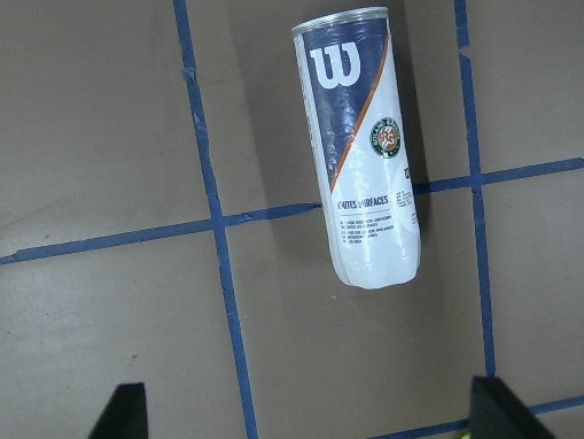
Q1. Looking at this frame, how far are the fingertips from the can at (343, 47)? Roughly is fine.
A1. Approx. 29 cm

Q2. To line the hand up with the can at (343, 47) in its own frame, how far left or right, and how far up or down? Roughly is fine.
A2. Right: 4 cm, then up: 15 cm

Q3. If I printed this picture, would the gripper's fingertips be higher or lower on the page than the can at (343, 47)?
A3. Lower

